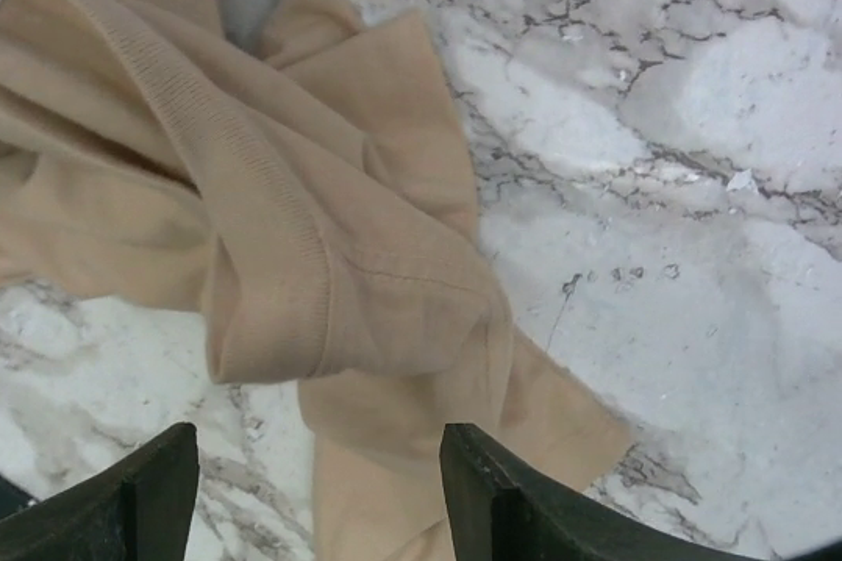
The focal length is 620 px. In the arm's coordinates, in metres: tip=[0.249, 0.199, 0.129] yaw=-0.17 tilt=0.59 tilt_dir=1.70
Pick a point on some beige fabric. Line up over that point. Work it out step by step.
Beige fabric: pixel (83, 139)
Where the gripper would land: (381, 317)
Error right in the image: about -0.075 m
Error up in the image: about 0.068 m
Image right, in the arm's axes = (cos(yaw), sin(yaw)) = (cos(-0.17), sin(-0.17)) = (0.986, -0.169)
Image up, in the arm's axes = (-sin(yaw), cos(yaw)) = (0.169, 0.986)
Move = error right * image right + error up * image up = -0.075 * (0.986, -0.169) + 0.068 * (0.169, 0.986) = (-0.062, 0.080) m
Goal = tip + move = (0.249, 0.199) + (-0.062, 0.080) = (0.187, 0.279) m
Distance to move = sqrt((-0.062)^2 + 0.080^2) = 0.101 m
Lined up to begin with (within 0.02 m)? 0.101 >= 0.02, so no
